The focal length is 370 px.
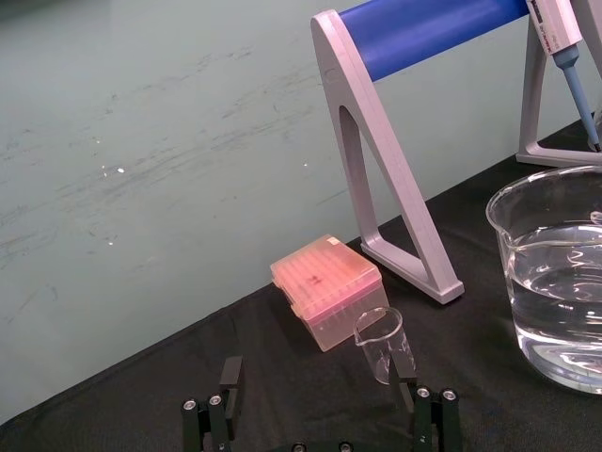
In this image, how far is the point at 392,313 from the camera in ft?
0.83

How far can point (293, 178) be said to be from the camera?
0.69 metres

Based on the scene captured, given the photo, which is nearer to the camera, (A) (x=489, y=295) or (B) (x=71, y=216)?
(A) (x=489, y=295)

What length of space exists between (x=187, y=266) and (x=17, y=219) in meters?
0.27

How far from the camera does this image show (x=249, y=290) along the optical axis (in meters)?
0.73

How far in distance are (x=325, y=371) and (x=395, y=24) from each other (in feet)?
0.92

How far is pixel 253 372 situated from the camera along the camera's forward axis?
0.33 meters

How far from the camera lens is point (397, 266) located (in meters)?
0.36

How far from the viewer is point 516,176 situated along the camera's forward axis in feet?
1.40

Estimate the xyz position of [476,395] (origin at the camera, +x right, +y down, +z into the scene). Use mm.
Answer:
(109, 107, 234)

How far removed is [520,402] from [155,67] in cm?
59.5

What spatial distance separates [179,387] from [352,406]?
0.576 feet

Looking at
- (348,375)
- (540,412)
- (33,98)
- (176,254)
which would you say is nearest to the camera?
(540,412)

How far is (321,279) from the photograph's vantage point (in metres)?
0.32

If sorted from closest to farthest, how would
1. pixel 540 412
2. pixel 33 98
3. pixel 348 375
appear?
pixel 540 412 → pixel 348 375 → pixel 33 98

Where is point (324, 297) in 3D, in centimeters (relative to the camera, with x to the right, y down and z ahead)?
(1.6, 5.7, 29.9)

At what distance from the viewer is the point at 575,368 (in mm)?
201

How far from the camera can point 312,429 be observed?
258 mm

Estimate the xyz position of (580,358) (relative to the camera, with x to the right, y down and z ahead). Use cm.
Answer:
(14.7, 7.0, 19.6)

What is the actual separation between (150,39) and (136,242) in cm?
32.1

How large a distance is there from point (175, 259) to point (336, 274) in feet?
1.43

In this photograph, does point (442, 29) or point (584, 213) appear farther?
point (442, 29)
